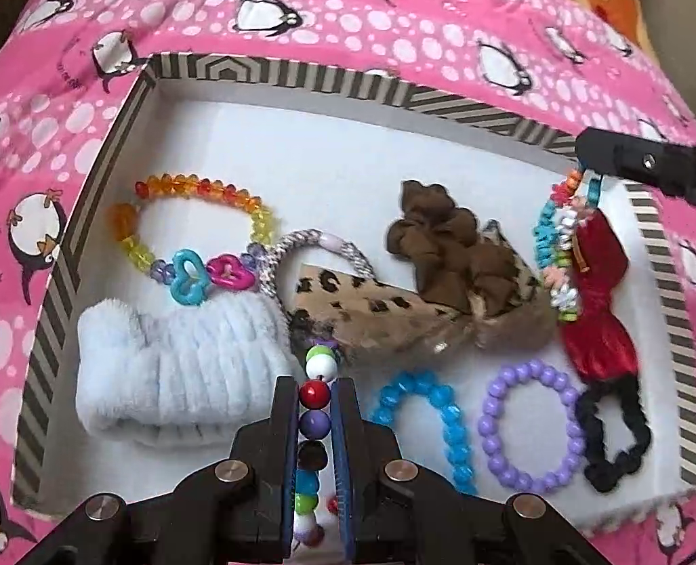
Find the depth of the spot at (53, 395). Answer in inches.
4.9 in
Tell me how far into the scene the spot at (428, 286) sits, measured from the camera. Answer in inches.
6.6 in
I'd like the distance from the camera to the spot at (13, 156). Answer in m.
0.174 m
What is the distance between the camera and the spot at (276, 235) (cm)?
19.3 cm
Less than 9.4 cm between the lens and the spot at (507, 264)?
no
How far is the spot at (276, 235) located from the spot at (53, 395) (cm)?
12.1 cm
